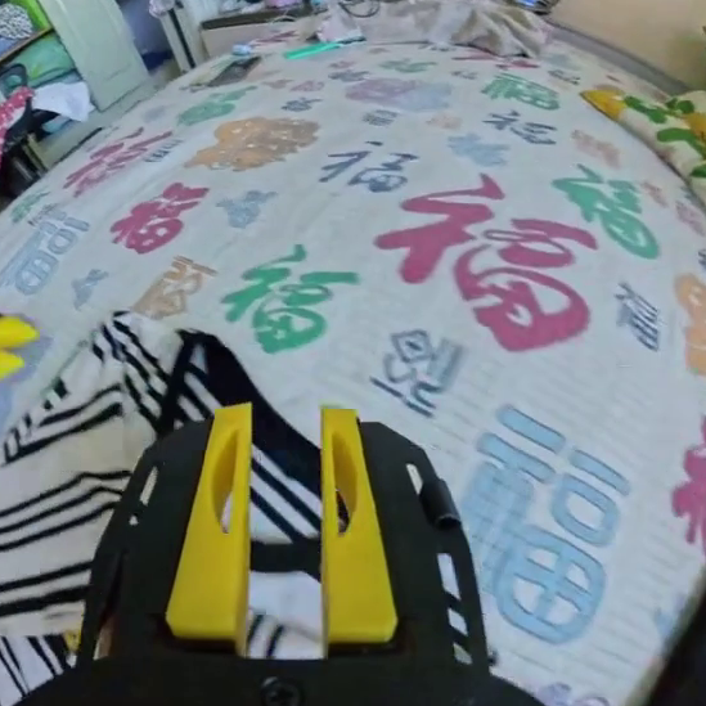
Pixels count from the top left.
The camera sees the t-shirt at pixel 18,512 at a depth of 0.19 meters.
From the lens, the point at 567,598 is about 0.17 meters away.
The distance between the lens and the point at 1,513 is 0.19 meters.
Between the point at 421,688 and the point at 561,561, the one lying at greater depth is the point at 561,561.
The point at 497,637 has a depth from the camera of 0.16 meters.
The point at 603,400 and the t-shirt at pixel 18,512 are 0.47 meters apart.
